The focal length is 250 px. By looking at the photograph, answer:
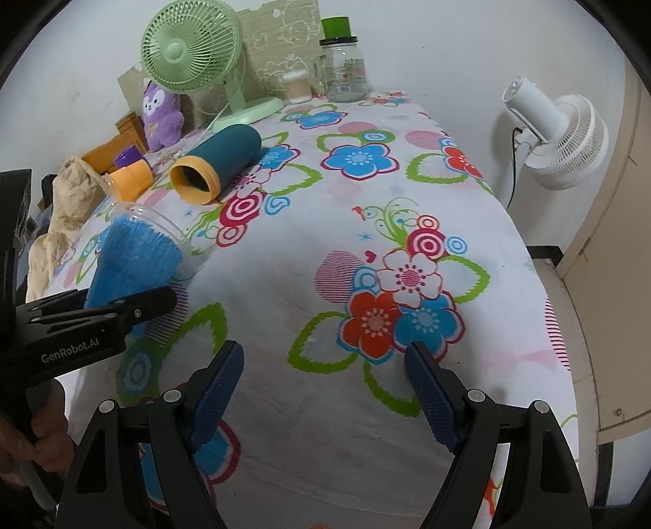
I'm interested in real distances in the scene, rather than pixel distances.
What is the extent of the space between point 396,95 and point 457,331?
0.508 meters

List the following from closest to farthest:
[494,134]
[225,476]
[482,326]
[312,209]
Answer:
[225,476]
[482,326]
[312,209]
[494,134]

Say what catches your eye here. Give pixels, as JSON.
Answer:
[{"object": "white fan", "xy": [558, 130]}]

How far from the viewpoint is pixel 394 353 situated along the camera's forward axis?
0.396 feet

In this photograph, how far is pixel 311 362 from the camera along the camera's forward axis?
126 mm

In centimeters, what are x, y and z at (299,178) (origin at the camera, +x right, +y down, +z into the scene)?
(-2.3, -9.8, 23.2)

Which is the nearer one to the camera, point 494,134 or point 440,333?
point 440,333

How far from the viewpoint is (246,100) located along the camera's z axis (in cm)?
49.8

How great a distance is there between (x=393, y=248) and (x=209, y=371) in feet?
0.427

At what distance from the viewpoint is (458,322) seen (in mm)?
123

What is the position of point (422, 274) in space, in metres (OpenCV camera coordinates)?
(0.061, -0.002, 0.145)

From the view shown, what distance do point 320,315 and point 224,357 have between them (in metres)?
0.062

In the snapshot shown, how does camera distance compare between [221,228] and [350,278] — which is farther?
[221,228]

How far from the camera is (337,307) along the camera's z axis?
14.3 centimetres

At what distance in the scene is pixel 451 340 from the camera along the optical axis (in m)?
0.118

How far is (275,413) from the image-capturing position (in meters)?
0.112

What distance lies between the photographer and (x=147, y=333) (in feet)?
0.506

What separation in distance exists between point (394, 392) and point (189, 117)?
762 millimetres
